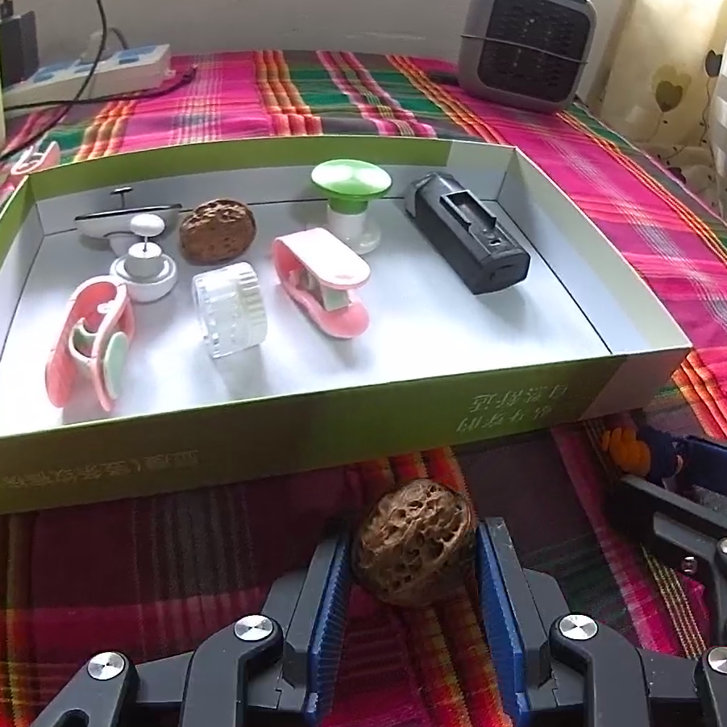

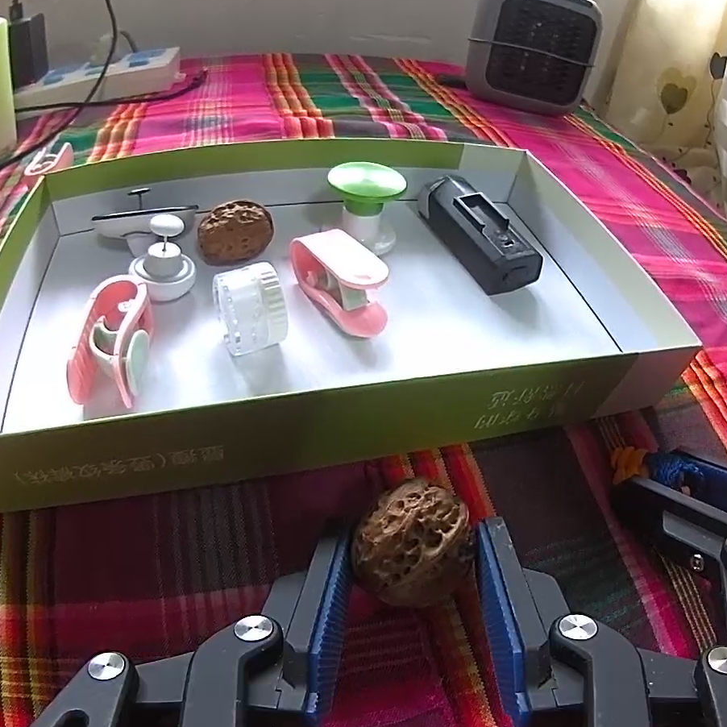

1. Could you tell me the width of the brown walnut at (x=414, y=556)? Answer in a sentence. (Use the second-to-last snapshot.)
My estimate is 1 in.
